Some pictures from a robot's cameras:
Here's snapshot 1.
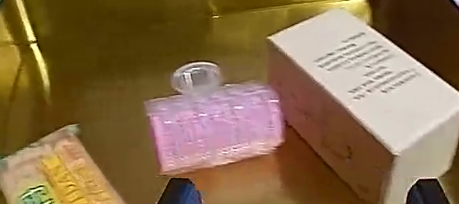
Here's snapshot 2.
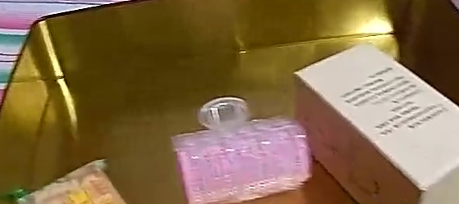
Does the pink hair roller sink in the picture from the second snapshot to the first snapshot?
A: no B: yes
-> A
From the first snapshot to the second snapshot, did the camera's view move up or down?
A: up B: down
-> A
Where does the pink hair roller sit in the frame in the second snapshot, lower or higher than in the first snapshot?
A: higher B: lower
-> B
